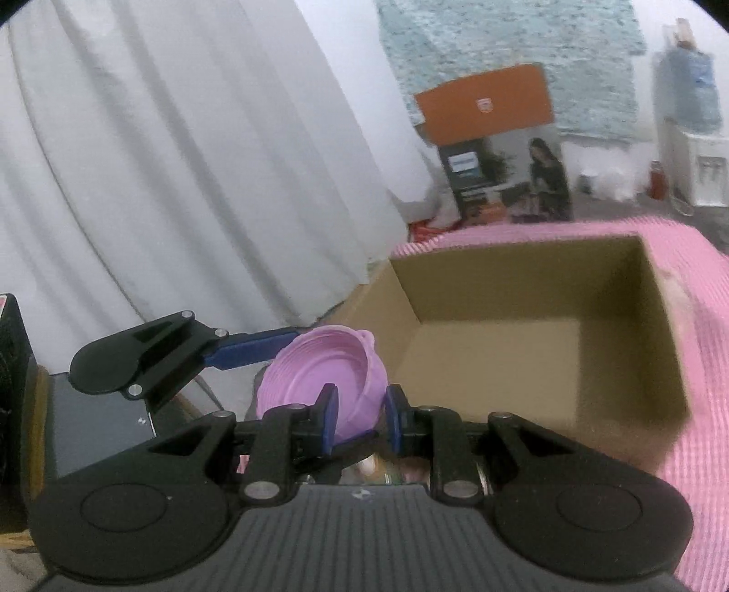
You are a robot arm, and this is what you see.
1. What's the camera depth reading for the cardboard box seen at <524, 337>? [m] No need to be exact.
Estimated at 0.36 metres.
2. What's the camera depth reading for point <197, 161>? [m] No need to be exact.
Estimated at 0.99 metres.
3. What's the camera depth reading for point <93, 394>? [m] No need to be exact.
Estimated at 0.11 metres.
4. What's the camera depth reading for point <72, 265>? [m] No need to be exact.
Estimated at 0.70 metres.
5. What's the camera depth reading for point <336, 78>? [m] No need to be exact.
Estimated at 1.11 metres.
6. What's the camera depth reading for point <172, 516>? [m] No need to be exact.
Estimated at 0.04 metres.
7. What distance is point <472, 139> from the camera at? [m] No need to be exact.
0.95 metres from the camera.
8. How far is the cardboard box seen at <524, 337> away from point <172, 516>? [m] No need to be exact.
The distance is about 0.38 metres.
